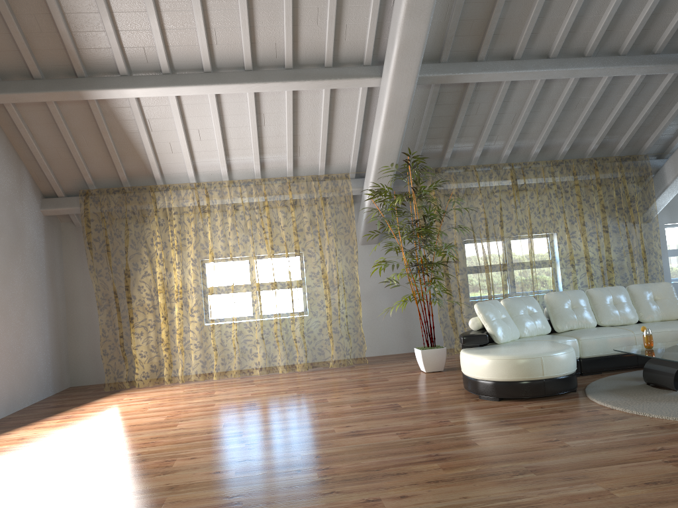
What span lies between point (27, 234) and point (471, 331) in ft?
17.4

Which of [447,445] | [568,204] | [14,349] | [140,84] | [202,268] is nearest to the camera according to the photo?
[447,445]

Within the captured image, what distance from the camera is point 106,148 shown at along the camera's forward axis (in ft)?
23.2

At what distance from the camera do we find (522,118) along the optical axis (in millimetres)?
7493

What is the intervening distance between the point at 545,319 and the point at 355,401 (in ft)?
7.19

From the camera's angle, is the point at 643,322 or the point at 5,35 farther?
the point at 643,322

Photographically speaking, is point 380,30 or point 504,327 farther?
point 380,30

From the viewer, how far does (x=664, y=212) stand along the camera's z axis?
931 centimetres

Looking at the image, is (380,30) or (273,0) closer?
(273,0)

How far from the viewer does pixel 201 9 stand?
5541 mm

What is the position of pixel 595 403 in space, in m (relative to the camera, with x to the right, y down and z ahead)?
(1.93, 1.13, 4.41)

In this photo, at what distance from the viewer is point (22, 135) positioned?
6.64 m

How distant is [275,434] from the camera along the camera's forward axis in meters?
4.32

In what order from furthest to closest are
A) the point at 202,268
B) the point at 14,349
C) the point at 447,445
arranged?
the point at 202,268
the point at 14,349
the point at 447,445

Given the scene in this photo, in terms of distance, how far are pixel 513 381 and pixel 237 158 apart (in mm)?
4517

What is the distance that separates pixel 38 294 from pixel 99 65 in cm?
299

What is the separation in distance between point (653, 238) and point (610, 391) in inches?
391

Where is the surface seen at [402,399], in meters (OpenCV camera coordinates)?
(0.56, 1.29, 5.19)

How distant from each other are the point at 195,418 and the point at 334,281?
28.8 ft

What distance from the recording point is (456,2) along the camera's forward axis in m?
5.85

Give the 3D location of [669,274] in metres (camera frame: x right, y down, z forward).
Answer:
(5.21, 0.33, 9.25)

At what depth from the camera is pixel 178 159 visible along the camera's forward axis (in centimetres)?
741

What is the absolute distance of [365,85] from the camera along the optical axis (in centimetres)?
638
